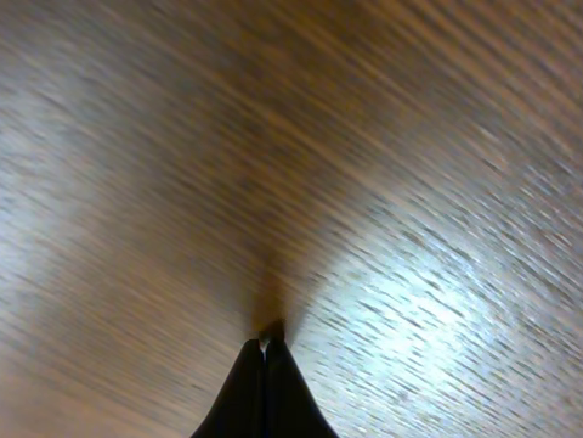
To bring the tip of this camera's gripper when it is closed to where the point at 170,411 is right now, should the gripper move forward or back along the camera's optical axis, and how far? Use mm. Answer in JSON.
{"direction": "forward", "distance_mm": 33}

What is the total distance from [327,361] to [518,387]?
44 mm

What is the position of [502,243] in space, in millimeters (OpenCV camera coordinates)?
(37, 4, 70)

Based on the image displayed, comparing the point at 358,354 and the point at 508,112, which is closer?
the point at 508,112

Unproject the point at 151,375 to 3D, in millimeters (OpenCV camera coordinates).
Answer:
(-42, 47, 115)

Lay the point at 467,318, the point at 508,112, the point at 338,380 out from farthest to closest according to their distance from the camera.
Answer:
the point at 338,380 → the point at 467,318 → the point at 508,112

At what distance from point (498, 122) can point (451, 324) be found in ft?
0.147

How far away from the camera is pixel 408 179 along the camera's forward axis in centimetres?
6.5

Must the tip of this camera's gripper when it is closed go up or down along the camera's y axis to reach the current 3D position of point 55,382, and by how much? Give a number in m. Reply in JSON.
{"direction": "down", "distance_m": 0.021}

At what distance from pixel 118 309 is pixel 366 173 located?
7.2cm

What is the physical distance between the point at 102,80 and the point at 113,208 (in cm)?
2.6

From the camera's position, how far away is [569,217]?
0.215 feet

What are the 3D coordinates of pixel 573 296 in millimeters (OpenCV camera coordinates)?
(52, 14, 75)

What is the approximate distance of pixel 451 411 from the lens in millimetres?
104

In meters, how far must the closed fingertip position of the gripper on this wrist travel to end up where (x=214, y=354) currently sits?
0.017

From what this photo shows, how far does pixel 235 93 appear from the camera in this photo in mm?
60

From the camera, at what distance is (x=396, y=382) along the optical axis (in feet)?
0.327

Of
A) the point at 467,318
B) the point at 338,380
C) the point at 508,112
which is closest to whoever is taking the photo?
the point at 508,112

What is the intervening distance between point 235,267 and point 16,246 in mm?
53

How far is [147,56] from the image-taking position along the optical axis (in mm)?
58

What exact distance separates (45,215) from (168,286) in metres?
0.030

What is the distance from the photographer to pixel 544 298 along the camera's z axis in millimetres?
77

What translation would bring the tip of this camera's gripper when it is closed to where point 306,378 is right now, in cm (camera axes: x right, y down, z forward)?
(1.0, 0.8, 0.9)

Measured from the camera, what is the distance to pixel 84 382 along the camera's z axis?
4.89 inches

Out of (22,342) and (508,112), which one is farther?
(22,342)

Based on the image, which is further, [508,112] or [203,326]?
[203,326]

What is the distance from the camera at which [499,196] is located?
2.55 inches
